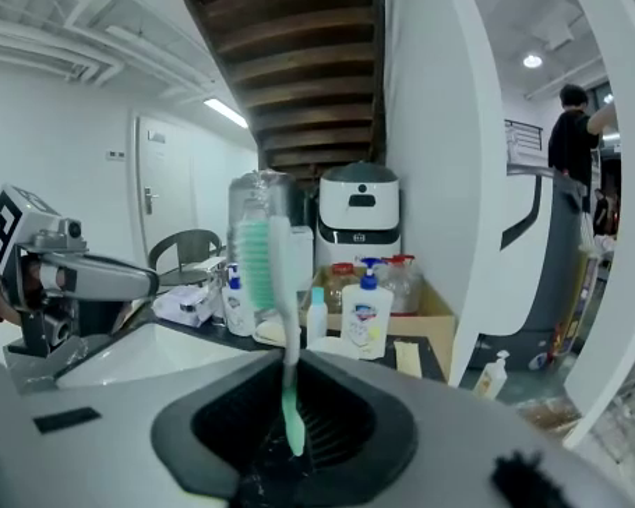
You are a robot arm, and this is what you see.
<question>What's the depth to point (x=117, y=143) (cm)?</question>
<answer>About 148.3 centimeters.</answer>
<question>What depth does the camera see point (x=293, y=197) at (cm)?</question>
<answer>Somewhere near 157.2 centimeters.</answer>
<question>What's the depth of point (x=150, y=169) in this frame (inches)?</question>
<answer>Depth: 77.0 inches.</answer>
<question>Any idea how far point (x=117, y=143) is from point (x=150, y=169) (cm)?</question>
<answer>Roughly 50.9 centimeters.</answer>
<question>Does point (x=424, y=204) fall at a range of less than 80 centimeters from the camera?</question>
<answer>Nope.</answer>
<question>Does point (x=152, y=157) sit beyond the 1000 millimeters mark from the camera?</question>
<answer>Yep.</answer>
